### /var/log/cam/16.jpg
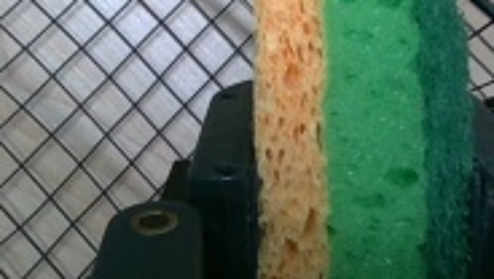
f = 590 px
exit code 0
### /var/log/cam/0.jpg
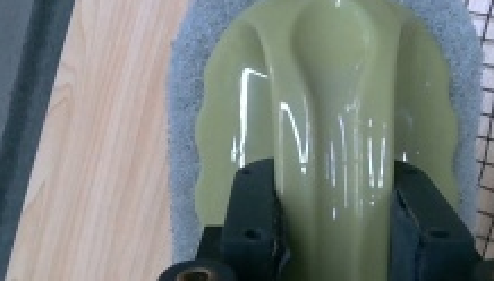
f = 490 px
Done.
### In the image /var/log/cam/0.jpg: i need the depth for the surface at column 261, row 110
9.9 cm.

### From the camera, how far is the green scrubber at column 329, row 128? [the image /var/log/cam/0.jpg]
8.8 cm.

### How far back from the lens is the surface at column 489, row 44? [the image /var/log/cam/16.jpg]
19.7 cm.

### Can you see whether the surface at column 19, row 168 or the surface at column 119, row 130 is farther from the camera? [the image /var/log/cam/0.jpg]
The surface at column 19, row 168.

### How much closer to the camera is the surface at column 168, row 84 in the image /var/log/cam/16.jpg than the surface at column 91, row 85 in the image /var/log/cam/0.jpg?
20.1 cm.

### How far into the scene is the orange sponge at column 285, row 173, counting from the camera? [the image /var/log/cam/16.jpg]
7.4 cm.

